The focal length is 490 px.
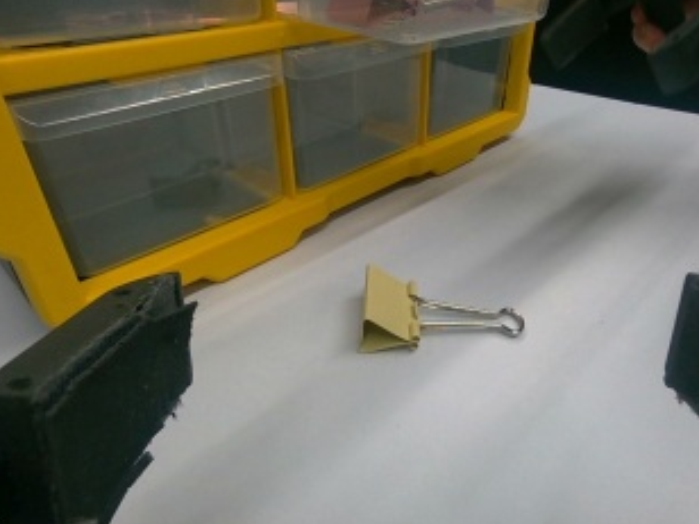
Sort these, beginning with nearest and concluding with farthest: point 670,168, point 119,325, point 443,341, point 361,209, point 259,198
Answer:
point 119,325, point 443,341, point 259,198, point 361,209, point 670,168

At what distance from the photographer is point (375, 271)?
0.235 meters

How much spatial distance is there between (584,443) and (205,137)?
213 mm

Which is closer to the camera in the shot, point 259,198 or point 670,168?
point 259,198

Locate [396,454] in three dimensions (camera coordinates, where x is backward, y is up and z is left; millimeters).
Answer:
(-180, -71, -17)

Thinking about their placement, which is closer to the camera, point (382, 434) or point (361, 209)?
point (382, 434)

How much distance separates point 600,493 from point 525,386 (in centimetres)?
4.9

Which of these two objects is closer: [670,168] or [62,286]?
[62,286]

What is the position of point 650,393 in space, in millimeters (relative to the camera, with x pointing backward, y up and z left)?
(-197, -55, -126)

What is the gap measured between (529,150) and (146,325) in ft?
1.309

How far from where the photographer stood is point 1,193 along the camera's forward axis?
0.183 m

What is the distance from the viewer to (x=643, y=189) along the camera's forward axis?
1.147 ft

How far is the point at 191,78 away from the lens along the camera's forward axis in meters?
0.219

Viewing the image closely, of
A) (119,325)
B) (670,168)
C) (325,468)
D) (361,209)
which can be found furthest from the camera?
(670,168)

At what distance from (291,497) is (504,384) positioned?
97mm

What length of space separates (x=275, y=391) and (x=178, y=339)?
0.131 m

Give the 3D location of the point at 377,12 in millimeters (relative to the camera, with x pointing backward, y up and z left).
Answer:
(-220, 113, -13)

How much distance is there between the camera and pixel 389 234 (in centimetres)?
30.6

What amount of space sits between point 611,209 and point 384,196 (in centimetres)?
15.7

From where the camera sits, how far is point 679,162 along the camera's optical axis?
1.274 feet

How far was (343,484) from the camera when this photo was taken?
0.561ft

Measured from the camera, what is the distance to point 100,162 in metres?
0.213

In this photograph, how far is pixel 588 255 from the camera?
28.2 cm
